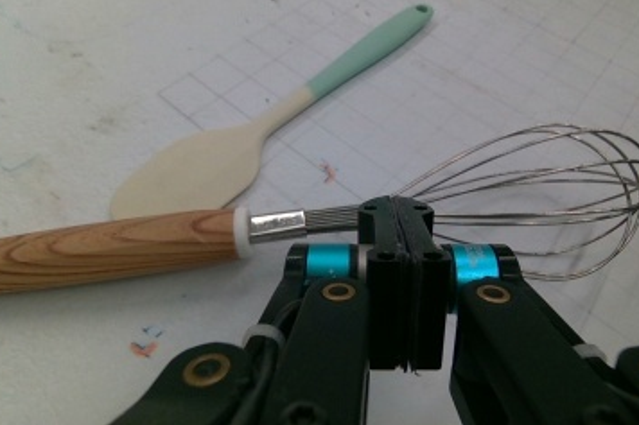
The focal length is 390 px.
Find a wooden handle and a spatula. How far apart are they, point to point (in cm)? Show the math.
Wooden handle: at (139, 246), depth ≈ 13.0 cm
Spatula: at (201, 171), depth ≈ 16.7 cm
Difference across the image ≈ 3.0 cm
Depth difference = 16.7 - 13.0 = 3.7 cm
Distance = sqrt(difference across the image^2 + depth difference^2) = sqrt(3.0^2 + 3.7^2) = 4.8 cm
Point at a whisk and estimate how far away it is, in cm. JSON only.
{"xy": [559, 178], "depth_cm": 18.3}
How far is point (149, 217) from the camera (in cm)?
13.5
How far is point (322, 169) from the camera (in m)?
0.176
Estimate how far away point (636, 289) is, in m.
0.157
